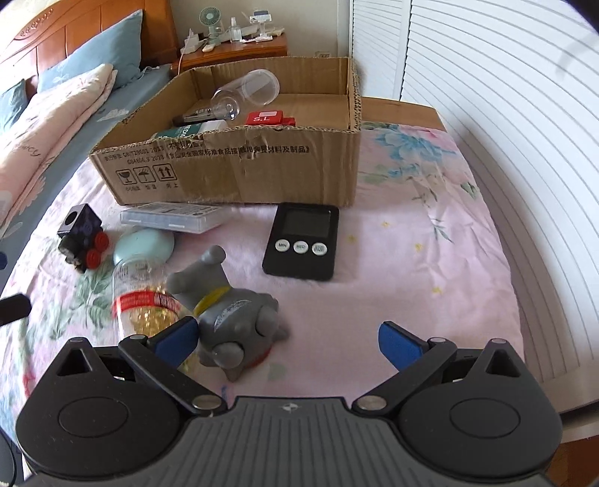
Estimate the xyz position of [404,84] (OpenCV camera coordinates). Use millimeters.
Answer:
(311, -467, 600)

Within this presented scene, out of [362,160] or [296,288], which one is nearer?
[296,288]

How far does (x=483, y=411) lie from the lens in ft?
0.143

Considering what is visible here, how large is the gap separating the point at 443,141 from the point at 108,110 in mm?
995

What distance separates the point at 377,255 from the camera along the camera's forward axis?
20.9cm

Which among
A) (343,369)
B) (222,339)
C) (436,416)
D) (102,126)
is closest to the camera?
(436,416)

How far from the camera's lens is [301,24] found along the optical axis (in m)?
1.045

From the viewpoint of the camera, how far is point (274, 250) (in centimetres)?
21.1

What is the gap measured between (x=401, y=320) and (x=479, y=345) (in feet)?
0.206

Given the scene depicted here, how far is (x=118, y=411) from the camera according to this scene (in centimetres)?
4.5

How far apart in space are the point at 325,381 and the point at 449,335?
9.1 centimetres

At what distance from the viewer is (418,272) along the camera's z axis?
196 millimetres

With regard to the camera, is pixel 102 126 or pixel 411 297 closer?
pixel 411 297

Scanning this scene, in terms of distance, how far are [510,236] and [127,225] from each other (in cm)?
50.6

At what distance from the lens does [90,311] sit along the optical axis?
0.656ft

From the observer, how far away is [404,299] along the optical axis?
185 millimetres

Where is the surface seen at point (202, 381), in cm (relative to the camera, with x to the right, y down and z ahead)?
(-5.7, 8.1, 16.4)

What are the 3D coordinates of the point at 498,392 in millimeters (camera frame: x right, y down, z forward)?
(51, 33, 48)

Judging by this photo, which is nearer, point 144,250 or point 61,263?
point 144,250

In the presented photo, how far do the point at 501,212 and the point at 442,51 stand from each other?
348 millimetres

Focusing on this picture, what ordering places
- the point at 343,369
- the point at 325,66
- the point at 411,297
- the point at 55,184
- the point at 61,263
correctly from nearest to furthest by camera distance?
the point at 343,369 → the point at 411,297 → the point at 61,263 → the point at 325,66 → the point at 55,184

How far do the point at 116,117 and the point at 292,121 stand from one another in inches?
29.73

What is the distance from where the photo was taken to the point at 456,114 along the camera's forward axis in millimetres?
412
